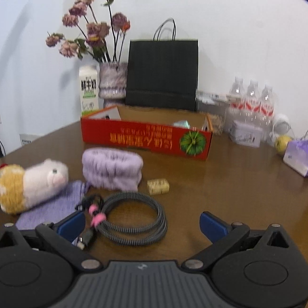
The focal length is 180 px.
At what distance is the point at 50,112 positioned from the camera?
2.964 ft

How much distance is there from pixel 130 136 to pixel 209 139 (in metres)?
0.181

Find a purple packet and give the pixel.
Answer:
(303, 157)

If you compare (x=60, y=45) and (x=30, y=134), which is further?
(x=30, y=134)

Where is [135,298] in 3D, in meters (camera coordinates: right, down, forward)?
(-0.004, 0.039, 0.036)

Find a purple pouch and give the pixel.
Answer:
[52,208]

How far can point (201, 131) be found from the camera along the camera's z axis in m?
0.367

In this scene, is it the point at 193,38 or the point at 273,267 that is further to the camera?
the point at 193,38

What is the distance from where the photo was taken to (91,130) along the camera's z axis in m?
0.430

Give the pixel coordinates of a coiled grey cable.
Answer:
(133, 218)

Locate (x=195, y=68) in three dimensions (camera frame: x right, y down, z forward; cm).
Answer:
(13.6, -27.8, 51.1)

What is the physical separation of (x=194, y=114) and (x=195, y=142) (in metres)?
0.223

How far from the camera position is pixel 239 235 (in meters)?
0.073

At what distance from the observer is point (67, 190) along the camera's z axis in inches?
9.72

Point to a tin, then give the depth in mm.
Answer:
(247,133), 520 mm

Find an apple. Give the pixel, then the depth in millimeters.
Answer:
[282, 142], 455 millimeters

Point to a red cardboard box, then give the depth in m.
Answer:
(146,140), 0.405 m

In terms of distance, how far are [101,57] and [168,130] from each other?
45.3 cm

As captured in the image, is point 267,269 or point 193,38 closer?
point 267,269

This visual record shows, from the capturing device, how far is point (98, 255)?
0.158 metres

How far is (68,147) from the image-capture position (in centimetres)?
42.8

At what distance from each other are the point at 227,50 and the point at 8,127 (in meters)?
1.579

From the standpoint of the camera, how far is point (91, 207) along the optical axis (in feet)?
0.653
